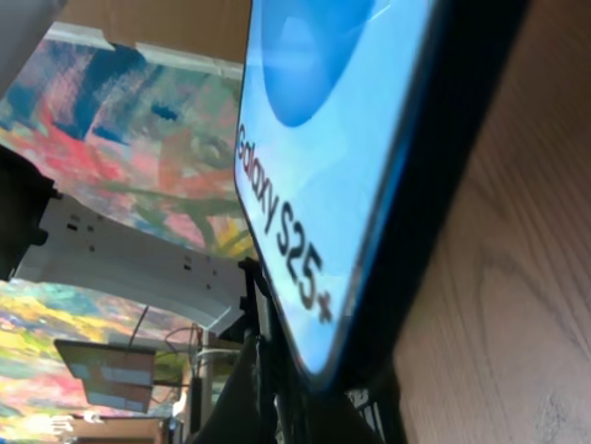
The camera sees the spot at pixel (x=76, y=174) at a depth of 103.1 centimetres.
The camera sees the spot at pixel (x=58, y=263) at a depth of 30.2 centimetres.
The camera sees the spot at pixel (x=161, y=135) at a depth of 95.1 centimetres.
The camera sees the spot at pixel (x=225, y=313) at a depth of 38.7 centimetres.
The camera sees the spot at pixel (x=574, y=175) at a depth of 26.1 centimetres.
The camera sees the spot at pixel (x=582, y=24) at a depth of 26.8 centimetres.
